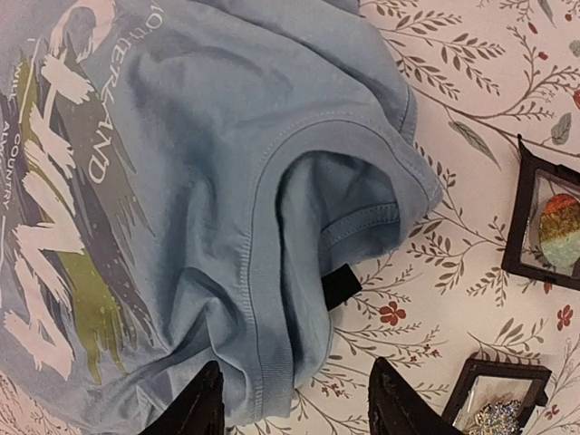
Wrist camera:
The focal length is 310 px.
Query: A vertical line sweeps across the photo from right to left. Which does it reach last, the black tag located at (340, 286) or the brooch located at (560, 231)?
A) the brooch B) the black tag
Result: B) the black tag
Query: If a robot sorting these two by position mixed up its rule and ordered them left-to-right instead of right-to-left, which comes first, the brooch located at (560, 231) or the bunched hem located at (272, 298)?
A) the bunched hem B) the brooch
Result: A) the bunched hem
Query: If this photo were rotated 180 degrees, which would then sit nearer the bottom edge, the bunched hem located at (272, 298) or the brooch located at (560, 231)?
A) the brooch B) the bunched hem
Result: A) the brooch
